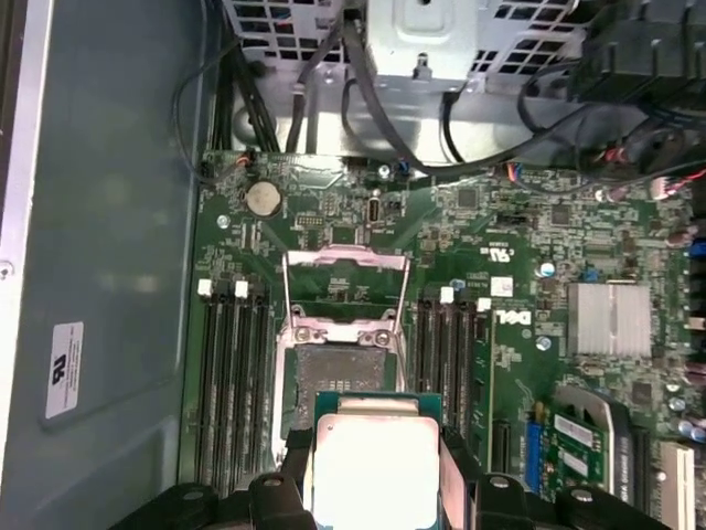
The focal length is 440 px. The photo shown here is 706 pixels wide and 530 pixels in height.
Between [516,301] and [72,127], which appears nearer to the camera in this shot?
[72,127]

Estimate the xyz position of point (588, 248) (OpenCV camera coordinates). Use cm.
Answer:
(14.5, -1.3, 26.6)

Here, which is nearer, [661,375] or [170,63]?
[170,63]

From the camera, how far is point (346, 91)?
0.284 m

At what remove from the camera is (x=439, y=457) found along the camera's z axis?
148 millimetres

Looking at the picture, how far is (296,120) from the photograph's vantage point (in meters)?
0.282

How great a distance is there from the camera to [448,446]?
5.40 inches

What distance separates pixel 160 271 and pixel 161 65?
3.86 inches

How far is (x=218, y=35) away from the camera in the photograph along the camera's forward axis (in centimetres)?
26.9

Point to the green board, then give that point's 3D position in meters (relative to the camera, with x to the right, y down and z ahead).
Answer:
(484, 221), at (0.081, -0.029, 0.266)

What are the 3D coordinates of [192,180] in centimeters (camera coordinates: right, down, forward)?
(-9.3, -5.2, 25.6)

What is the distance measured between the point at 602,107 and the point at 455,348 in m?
0.169

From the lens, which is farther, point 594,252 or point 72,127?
point 594,252

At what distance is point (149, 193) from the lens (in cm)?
20.0

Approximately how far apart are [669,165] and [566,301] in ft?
0.350

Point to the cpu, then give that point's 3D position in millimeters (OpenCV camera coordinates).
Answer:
[368,468], at (6, 68, 148)

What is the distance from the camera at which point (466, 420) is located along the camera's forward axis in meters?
0.251

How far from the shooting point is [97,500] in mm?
172

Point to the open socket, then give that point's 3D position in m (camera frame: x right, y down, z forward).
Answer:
[337,371], at (-0.008, 0.059, 0.254)

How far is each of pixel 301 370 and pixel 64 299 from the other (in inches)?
5.44
